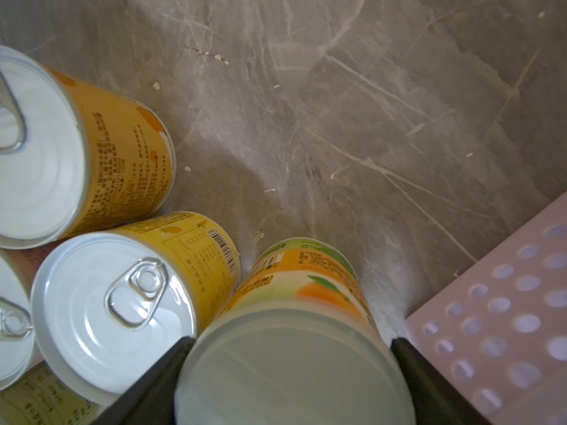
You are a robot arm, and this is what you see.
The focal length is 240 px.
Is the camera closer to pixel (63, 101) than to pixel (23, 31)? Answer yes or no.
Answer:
yes
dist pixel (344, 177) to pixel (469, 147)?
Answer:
7.1 cm
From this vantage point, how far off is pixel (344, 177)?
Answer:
14.4 cm
